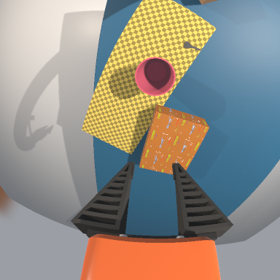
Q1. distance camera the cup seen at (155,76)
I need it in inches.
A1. 14.7

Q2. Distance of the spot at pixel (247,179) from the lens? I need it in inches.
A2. 21.9

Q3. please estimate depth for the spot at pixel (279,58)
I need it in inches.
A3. 10.2

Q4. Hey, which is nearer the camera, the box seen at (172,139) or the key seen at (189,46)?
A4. key

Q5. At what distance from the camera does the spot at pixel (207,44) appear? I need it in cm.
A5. 30.4

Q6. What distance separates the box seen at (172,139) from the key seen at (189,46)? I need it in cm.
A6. 26.7

